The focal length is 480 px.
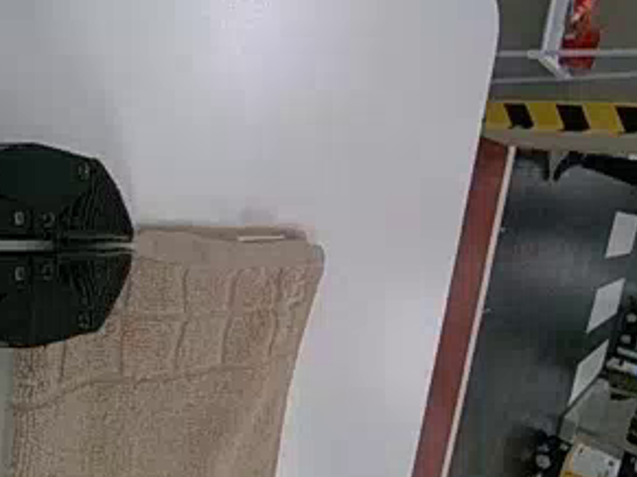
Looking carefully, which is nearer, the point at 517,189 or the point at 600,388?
the point at 517,189

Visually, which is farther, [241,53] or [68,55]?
[241,53]

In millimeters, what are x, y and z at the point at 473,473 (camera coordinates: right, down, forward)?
(1154, 1760, 3571)

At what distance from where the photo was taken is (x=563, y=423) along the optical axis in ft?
18.83

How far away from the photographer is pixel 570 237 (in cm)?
428.4

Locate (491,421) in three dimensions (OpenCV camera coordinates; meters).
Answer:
(1.289, 1.372, 3.604)

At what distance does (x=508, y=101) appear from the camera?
1892 mm

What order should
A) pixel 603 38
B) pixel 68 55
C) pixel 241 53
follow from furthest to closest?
pixel 603 38, pixel 241 53, pixel 68 55

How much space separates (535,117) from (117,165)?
1942 millimetres

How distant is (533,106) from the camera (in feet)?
6.04

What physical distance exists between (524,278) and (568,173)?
0.98 meters

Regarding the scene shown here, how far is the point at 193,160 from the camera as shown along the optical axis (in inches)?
8.89

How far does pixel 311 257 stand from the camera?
28.9 centimetres

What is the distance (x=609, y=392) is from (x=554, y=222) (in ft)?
16.67

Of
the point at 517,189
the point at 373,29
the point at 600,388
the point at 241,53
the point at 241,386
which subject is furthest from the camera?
the point at 600,388

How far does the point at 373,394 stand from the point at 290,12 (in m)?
0.30

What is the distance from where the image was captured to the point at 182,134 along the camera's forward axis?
0.718ft

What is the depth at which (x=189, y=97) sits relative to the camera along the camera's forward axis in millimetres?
218

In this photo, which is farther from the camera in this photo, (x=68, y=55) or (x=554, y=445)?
(x=554, y=445)

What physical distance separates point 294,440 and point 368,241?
0.15m

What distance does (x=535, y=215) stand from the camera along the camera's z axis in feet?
11.21

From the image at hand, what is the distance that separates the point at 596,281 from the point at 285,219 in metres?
6.21

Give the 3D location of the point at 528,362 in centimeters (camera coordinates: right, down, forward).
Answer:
(176.2, 104.5, 408.0)
